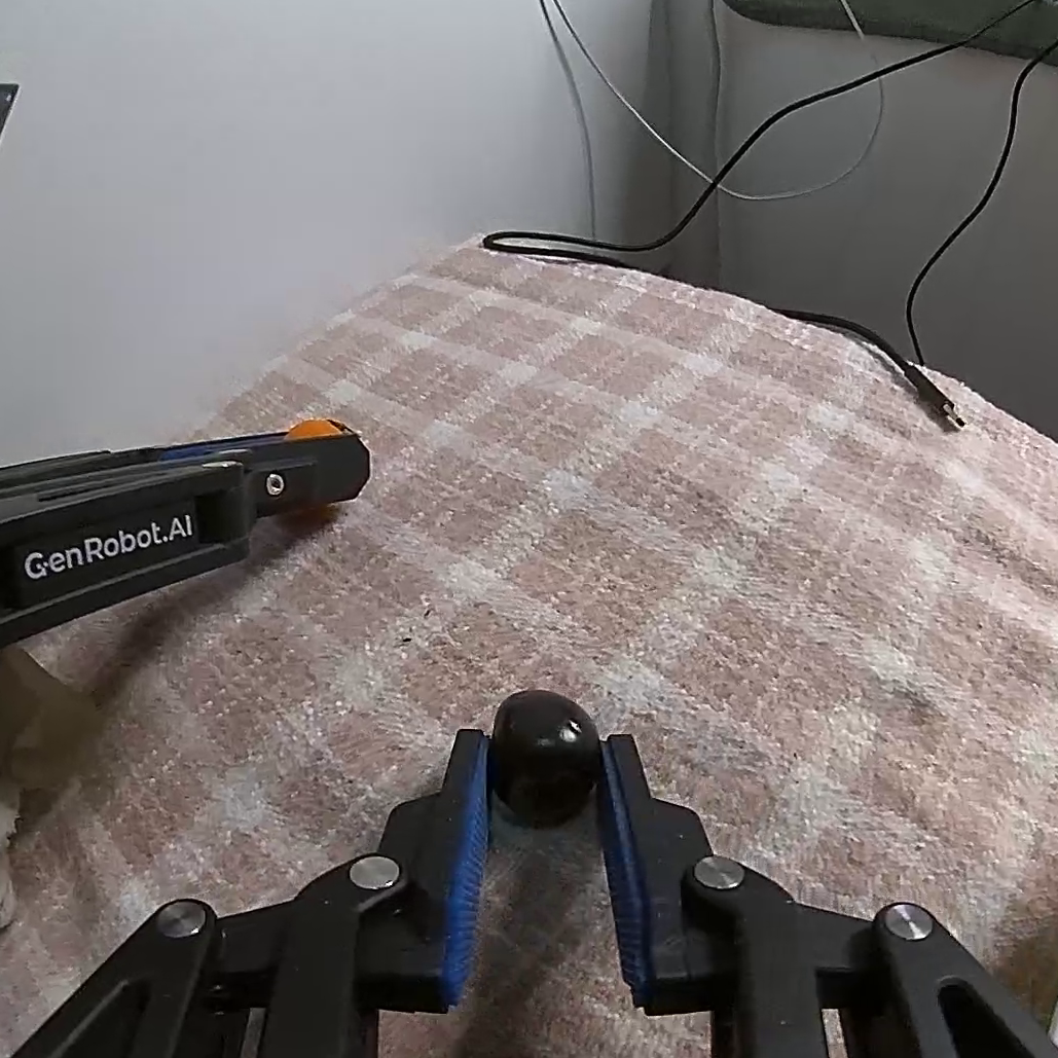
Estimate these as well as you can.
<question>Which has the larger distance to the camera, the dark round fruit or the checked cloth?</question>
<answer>The checked cloth.</answer>
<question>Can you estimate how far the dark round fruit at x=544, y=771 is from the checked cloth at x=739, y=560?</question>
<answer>8 cm.</answer>
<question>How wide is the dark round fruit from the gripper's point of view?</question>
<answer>2 cm.</answer>
